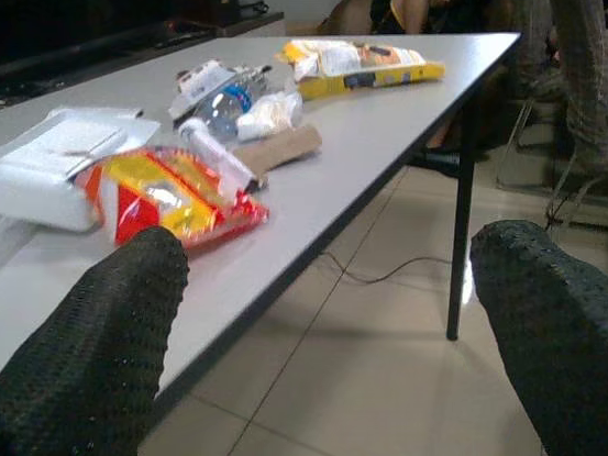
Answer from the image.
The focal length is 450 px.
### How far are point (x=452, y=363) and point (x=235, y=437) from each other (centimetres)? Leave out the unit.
51.5

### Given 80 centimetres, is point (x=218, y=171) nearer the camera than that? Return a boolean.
true

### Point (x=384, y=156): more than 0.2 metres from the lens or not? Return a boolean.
true

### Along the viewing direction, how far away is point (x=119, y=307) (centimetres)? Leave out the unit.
6.8

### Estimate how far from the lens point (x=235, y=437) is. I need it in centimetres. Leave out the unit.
94.2

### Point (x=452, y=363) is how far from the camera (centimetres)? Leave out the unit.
105.7

